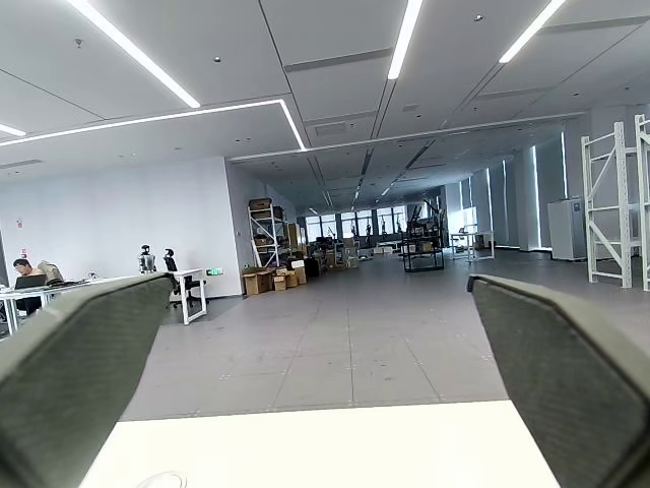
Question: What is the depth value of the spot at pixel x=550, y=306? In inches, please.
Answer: That's 2.4in.

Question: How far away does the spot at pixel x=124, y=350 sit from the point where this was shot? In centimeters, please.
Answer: The camera is 7.1cm from the spot at pixel x=124, y=350.

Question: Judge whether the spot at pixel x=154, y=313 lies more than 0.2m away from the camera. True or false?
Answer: False.

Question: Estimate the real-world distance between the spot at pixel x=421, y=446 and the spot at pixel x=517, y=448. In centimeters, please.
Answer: ~9.7cm

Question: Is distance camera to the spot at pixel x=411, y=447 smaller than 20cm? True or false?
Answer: False.

